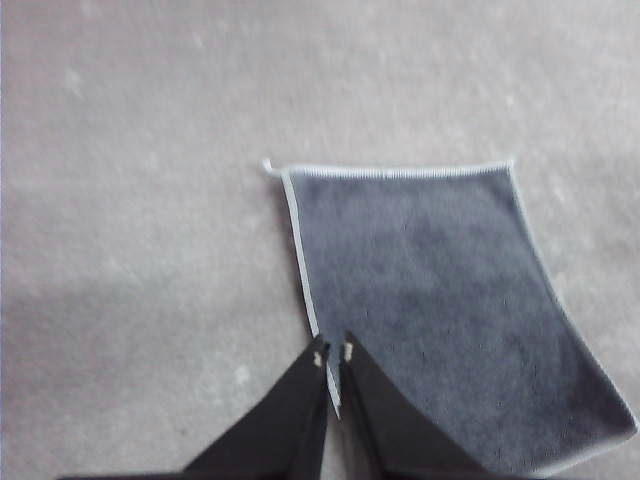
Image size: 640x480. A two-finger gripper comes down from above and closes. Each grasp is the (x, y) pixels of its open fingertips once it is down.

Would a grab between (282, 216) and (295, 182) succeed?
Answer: No

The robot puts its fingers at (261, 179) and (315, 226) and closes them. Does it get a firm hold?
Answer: No

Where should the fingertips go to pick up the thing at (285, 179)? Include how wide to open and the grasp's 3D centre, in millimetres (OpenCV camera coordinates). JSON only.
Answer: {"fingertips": [[269, 200], [308, 199]], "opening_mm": 31, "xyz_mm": [-32, -29, 340]}

